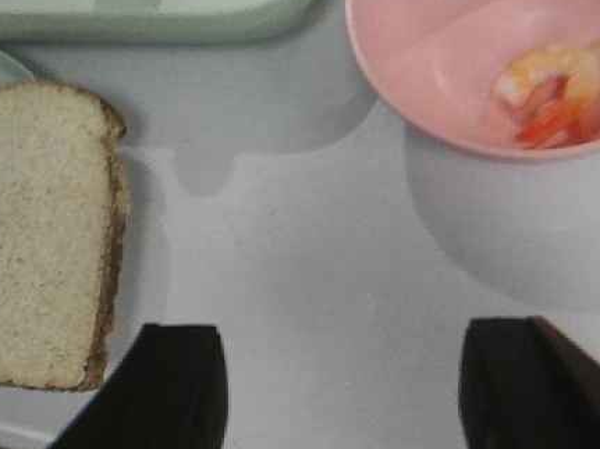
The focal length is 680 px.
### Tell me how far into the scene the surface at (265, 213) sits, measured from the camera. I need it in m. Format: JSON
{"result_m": 0.316}

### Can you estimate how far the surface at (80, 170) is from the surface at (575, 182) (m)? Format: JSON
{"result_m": 0.212}

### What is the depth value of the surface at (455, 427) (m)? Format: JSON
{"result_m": 0.270}

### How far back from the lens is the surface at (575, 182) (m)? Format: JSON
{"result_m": 0.280}

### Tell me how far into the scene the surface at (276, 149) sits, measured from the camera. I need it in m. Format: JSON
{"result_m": 0.323}

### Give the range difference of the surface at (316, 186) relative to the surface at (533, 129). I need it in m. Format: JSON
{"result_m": 0.045}

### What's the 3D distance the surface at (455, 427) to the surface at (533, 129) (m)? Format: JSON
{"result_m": 0.121}

